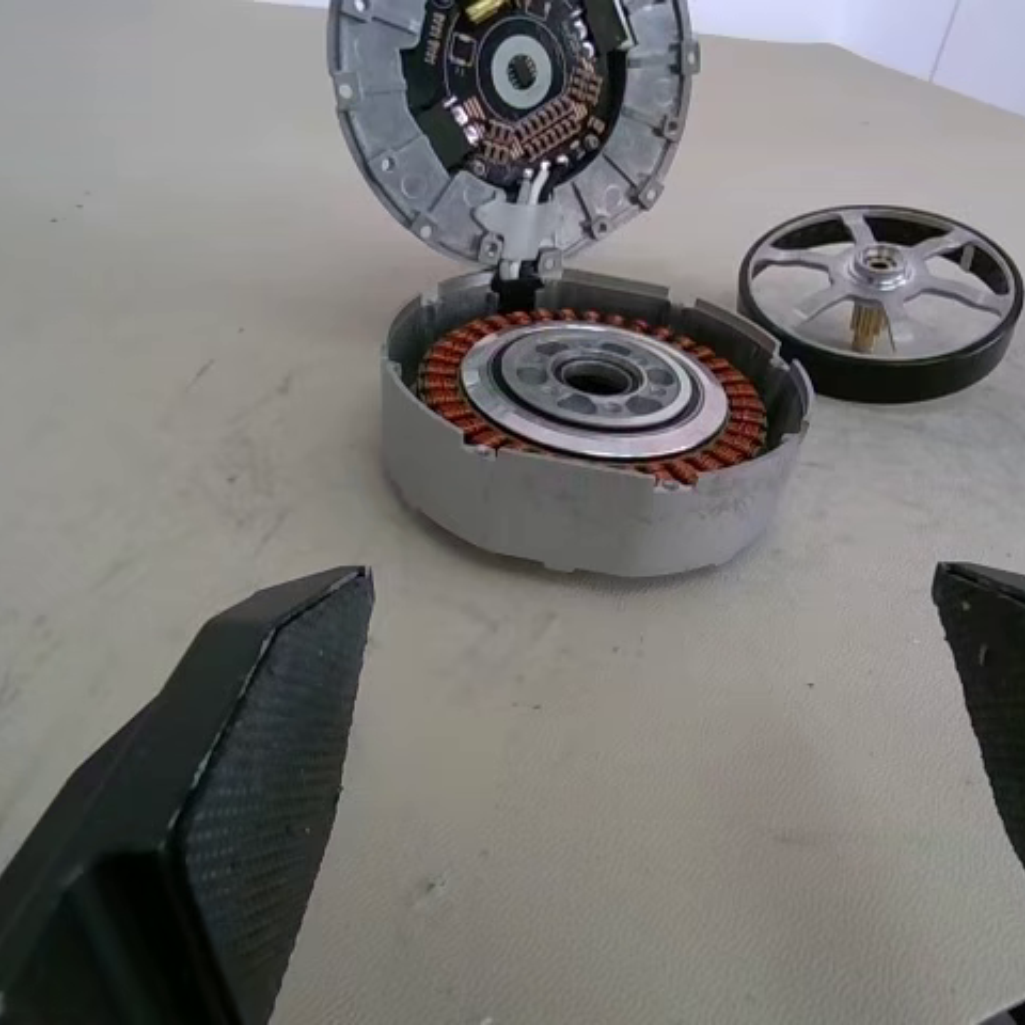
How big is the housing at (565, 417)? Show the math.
Real size ≈ 8.6 cm
Edges: (383, 372), (791, 474)
Size in the image = √((791 - 383)² + (474 - 372)²) = 421 px
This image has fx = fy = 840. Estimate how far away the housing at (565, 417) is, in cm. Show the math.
Depth = focal length · real size / size in the image = 840 · 8.6 / 421 = 17.2 cm
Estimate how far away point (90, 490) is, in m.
0.176
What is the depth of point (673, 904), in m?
0.120
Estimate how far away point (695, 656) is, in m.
0.160
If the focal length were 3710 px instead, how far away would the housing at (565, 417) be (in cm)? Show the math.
Depth = focal length · real size / size in the image = 3710 · 8.6 / 421 = 75.8 cm
